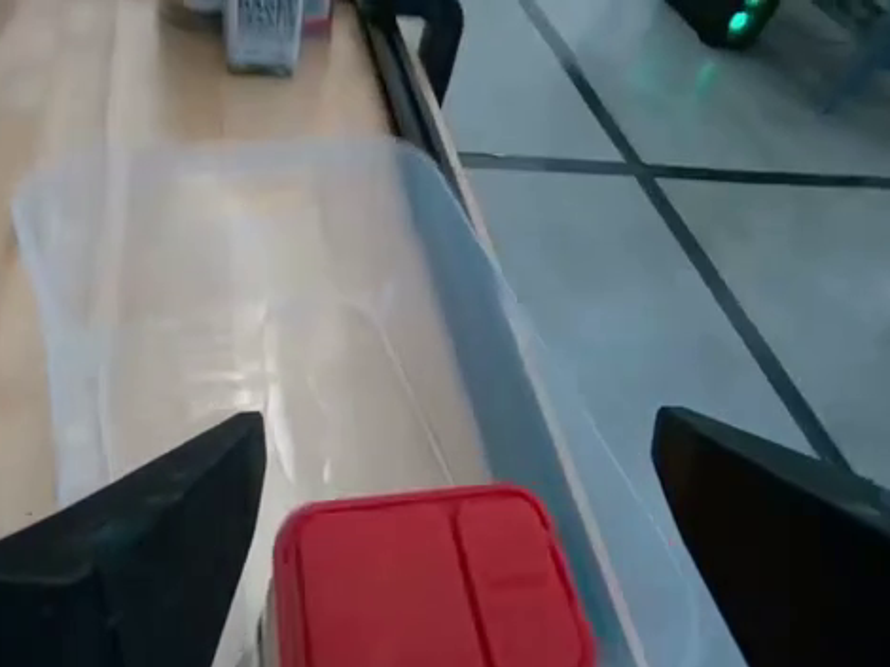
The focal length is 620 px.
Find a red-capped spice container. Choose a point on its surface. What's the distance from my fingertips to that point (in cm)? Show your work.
Where the fingertips would meet: pixel (457, 448), depth ≈ 10.9 cm
Red-capped spice container: pixel (427, 594), depth ≈ 13.0 cm
Forward = object depth − fingertip depth = 13.0 − 10.9 = 2.1 cm
Right of the fingertips ≈ -0.4 cm
Down from the fingertips ≈ 3.4 cm
Total distance = √(forward² + right² + down²) = √(2.1² + (-0.4)² + 3.4²) = 4.0 cm
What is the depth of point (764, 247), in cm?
185.4
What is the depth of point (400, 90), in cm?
37.6
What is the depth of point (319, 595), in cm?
12.6
